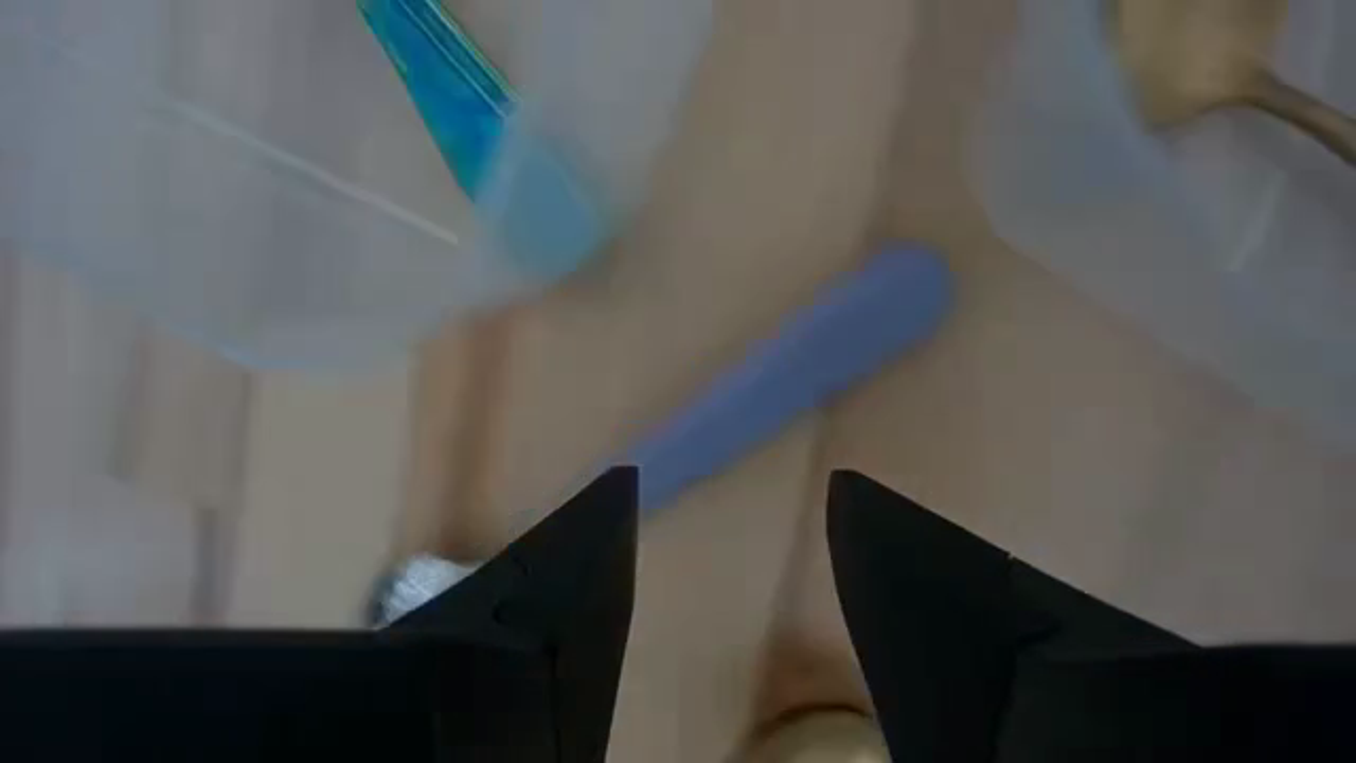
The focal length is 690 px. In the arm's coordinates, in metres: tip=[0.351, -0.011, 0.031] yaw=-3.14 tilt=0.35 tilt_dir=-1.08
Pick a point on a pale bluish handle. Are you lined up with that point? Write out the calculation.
Pale bluish handle: pixel (784, 393)
Where the gripper would land: (759, 471)
Error right in the picture ≈ 0.005 m
Error up in the picture ≈ 0.017 m
Picture right, in the arm's axes = (cos(yaw), sin(yaw)) = (cos(-3.14), sin(-3.14)) = (-1.000, -0.002)
Picture up, in the arm's axes = (-sin(yaw), cos(yaw)) = (0.002, -1.000)
Move = error right × picture right + error up × picture up = 0.005 × (-1.000, -0.002) + 0.017 × (0.002, -1.000) = (-0.005, -0.017) m
Target = tip + move = (0.351, -0.011) + (-0.005, -0.017) = (0.346, -0.028) m
Distance to move = √((-0.005)² + (-0.017)²) = 0.018 m
Lined up (within 0.02 m)? 0.018 < 0.02, so yes
